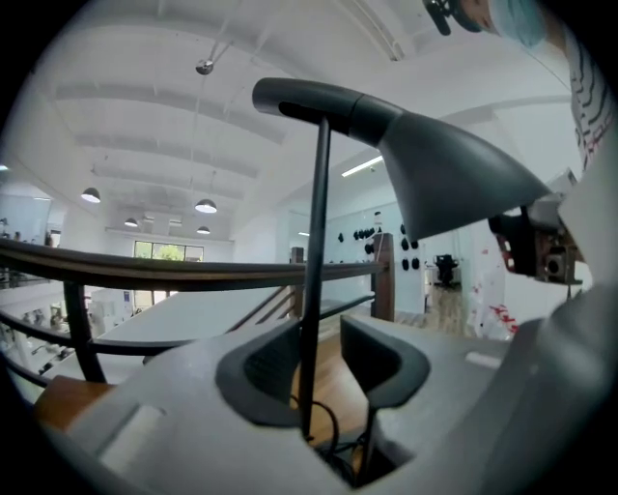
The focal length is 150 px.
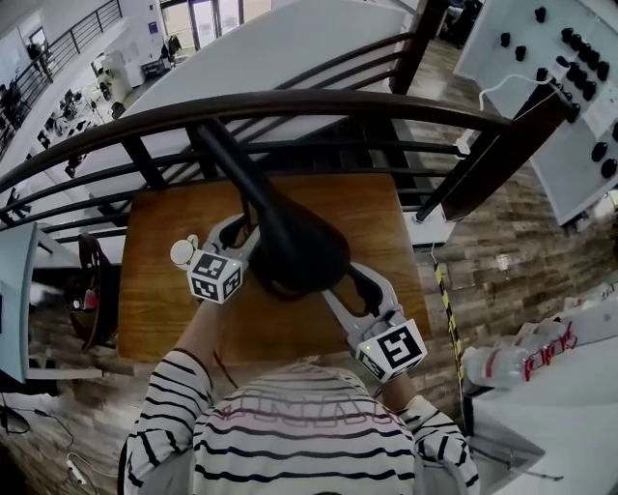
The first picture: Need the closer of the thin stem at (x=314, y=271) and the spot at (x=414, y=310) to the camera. The thin stem at (x=314, y=271), I think.
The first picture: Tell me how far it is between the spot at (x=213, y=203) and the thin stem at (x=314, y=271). Approximately 3.96 metres.
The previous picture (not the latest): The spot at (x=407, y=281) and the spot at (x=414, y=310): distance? I get 0.67 metres.
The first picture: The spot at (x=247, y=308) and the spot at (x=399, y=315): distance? Somewhere around 2.91 metres.
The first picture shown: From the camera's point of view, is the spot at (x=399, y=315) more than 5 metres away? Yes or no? No.
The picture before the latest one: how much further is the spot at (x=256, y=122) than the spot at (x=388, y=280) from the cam Roughly 1.12 metres farther from the camera.
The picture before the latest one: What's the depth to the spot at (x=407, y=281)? Roughly 2.84 metres from the viewpoint.
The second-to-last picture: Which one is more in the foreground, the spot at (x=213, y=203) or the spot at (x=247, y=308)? The spot at (x=247, y=308) is closer.
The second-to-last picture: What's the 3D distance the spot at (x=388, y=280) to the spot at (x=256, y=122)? That's roughly 3.58 metres.
